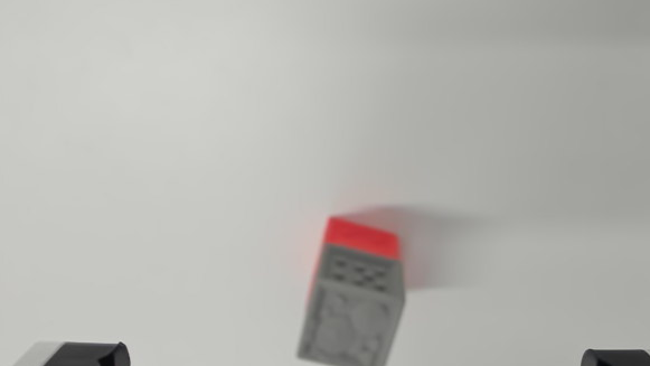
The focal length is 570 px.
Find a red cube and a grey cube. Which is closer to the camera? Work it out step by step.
Red cube: pixel (364, 237), depth ≈ 40.6 cm
Grey cube: pixel (350, 316), depth ≈ 33.0 cm
Depths: 33.0 < 40.6
Answer: grey cube
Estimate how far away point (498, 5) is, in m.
0.368
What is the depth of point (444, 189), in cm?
41.0
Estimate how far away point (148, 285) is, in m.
0.443
